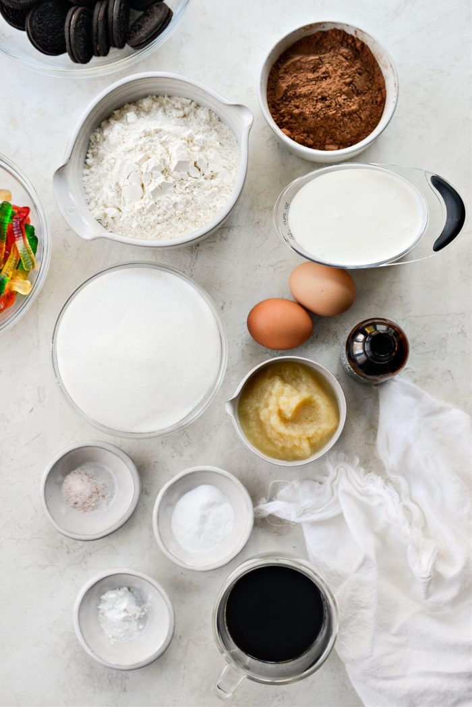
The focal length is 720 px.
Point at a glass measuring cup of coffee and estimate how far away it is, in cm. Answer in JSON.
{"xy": [272, 623], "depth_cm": 58.0}
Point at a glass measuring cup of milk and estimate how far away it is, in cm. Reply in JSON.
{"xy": [369, 215], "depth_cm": 58.6}
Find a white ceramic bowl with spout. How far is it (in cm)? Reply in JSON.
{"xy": [102, 112], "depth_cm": 60.7}
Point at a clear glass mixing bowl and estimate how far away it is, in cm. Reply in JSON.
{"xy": [197, 406], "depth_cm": 61.1}
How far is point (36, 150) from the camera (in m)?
0.652
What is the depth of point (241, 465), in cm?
64.9
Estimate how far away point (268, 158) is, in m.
0.647
